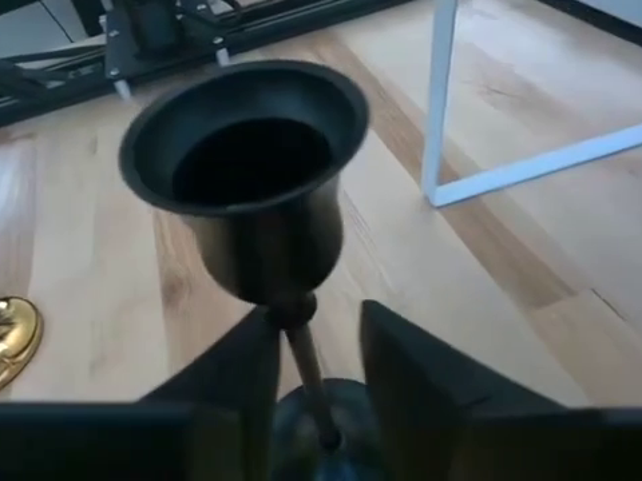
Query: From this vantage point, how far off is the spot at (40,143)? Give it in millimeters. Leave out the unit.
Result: 388
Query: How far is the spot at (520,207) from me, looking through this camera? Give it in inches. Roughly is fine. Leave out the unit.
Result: 10
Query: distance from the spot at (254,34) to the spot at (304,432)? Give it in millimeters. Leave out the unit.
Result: 408
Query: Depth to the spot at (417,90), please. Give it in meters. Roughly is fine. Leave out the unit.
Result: 0.36
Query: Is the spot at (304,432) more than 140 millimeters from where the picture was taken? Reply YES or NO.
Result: YES
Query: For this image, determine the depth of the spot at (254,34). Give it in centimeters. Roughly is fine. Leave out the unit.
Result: 45
